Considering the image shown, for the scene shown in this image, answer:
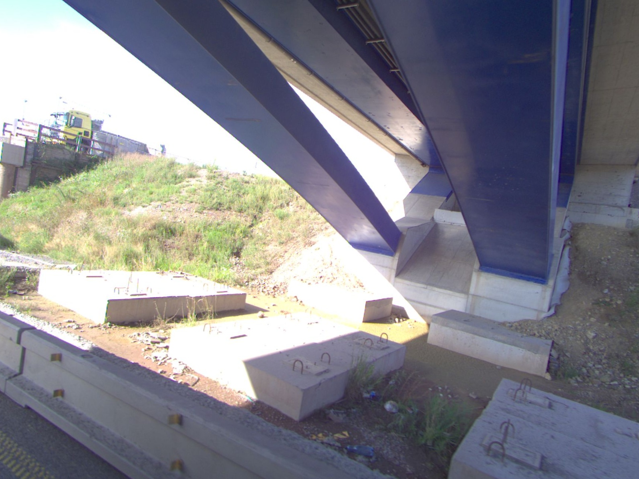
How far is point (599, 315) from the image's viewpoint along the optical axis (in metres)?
11.3

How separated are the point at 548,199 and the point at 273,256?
11.5m

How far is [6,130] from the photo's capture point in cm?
3054

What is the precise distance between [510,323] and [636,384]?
3.21 m

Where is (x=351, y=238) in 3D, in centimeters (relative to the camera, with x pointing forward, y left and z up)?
(1525, -125, 2)

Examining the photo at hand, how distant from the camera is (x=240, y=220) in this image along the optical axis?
1984 centimetres

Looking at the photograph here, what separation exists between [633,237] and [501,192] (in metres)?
10.3

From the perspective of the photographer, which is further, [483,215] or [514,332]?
[514,332]

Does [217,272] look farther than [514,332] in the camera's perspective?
Yes

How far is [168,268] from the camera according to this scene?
569 inches

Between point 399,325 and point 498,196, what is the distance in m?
5.72

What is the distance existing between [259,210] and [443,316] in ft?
42.8

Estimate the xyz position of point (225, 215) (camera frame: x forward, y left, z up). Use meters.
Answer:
(20.14, 4.74, 1.17)

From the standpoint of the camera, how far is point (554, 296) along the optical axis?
1248 cm

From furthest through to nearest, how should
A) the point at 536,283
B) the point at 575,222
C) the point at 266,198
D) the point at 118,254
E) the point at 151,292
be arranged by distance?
the point at 266,198
the point at 575,222
the point at 118,254
the point at 536,283
the point at 151,292

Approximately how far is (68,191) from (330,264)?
17.9 meters

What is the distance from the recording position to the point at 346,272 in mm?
15409

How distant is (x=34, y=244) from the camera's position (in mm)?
13857

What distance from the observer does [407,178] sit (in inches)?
899

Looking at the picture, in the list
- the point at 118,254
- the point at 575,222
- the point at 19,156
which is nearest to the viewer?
the point at 118,254

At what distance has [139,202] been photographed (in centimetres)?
2063

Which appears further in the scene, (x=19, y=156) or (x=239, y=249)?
(x=19, y=156)

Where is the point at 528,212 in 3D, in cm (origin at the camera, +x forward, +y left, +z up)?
(857, -464, 58)
